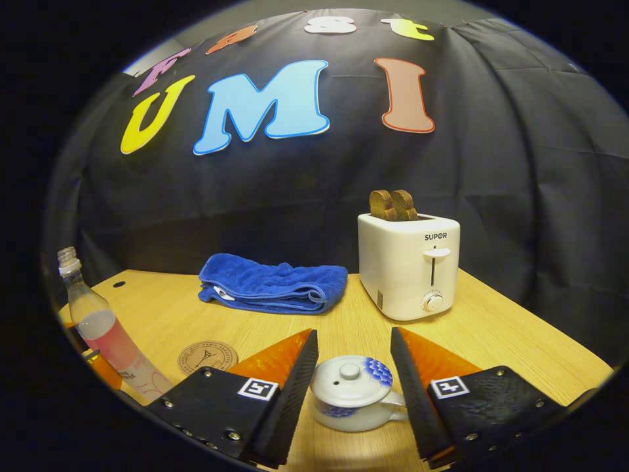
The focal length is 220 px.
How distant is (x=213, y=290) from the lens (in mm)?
387

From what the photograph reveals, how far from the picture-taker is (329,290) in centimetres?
34.6

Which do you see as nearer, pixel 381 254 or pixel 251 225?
pixel 381 254

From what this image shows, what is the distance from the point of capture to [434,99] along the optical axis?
418mm

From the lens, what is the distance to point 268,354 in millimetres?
105

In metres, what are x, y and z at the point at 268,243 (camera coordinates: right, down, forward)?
(-0.112, 0.020, 0.500)

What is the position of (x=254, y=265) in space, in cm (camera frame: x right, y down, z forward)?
(-15.0, 8.0, 50.1)

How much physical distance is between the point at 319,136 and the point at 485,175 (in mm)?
452

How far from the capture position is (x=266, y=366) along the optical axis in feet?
0.301

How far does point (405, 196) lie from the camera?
1.079 feet

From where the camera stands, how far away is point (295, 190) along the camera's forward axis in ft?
1.535

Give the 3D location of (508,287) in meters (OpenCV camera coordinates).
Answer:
(0.520, 0.161, 0.375)

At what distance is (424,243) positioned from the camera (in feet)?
0.801

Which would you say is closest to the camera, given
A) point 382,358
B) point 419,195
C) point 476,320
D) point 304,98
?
point 382,358

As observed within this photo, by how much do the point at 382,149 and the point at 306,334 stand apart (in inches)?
19.00

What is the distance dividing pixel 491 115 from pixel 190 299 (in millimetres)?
958

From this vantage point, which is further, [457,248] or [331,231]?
[331,231]

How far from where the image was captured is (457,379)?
0.052 metres

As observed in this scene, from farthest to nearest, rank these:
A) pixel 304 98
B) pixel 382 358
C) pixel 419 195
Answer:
1. pixel 419 195
2. pixel 304 98
3. pixel 382 358

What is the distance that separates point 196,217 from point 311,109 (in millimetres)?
410

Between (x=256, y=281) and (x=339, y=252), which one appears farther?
(x=339, y=252)

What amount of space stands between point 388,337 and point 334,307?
12.8 cm

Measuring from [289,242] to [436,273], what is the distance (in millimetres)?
339
